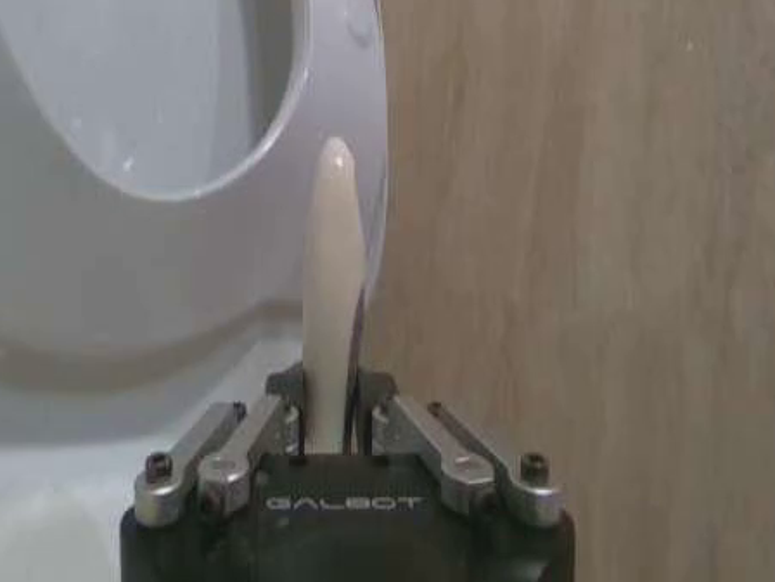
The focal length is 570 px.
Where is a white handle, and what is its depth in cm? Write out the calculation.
Pixel: (331, 293)
Opposite edges: (303, 296), (364, 296)
Apparent size = 364 - 303 = 61 px
True size ~ 2.1 cm
Depth = focal length * true size / apparent size = 570 * 2.1 / 61 = 19.6 cm
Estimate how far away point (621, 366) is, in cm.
58.0
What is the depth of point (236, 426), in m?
0.149
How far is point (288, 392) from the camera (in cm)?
18.0
